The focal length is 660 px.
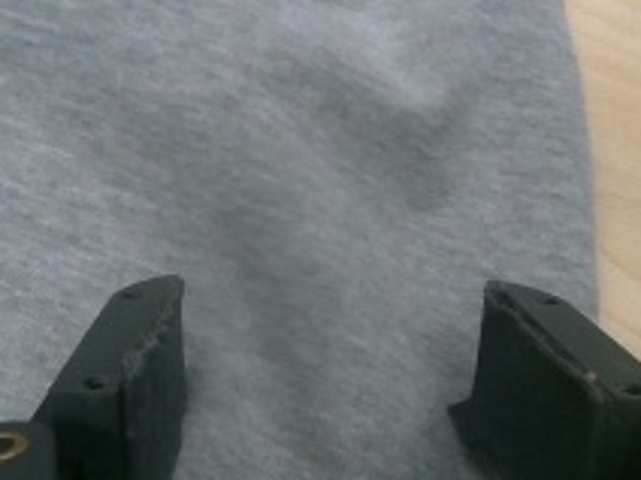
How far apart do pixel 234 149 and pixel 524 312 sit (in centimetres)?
5.2

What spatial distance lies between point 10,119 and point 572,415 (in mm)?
94

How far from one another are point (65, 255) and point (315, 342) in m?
0.040

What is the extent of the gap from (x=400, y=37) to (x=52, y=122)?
0.071 meters

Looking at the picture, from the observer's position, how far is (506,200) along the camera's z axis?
4.59 inches

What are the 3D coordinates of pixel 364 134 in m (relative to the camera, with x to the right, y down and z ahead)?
(0.008, -0.019, 0.120)

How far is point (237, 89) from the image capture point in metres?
0.114

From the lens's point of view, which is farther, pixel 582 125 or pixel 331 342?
pixel 582 125

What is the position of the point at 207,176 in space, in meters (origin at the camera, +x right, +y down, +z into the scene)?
(-0.018, -0.010, 0.105)

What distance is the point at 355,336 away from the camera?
98 mm

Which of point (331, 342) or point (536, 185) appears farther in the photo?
point (536, 185)

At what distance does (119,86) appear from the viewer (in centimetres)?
11.2

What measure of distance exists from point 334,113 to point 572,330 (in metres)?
0.058

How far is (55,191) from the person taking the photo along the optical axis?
100mm

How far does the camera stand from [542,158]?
0.402 feet

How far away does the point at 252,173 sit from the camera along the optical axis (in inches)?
4.21

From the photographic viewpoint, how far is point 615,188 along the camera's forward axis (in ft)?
0.468

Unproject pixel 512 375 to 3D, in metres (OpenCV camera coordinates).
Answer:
(0.024, 0.017, 0.084)

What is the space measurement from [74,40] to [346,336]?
71 mm

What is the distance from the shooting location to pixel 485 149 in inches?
4.80

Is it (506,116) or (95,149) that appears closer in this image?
(95,149)
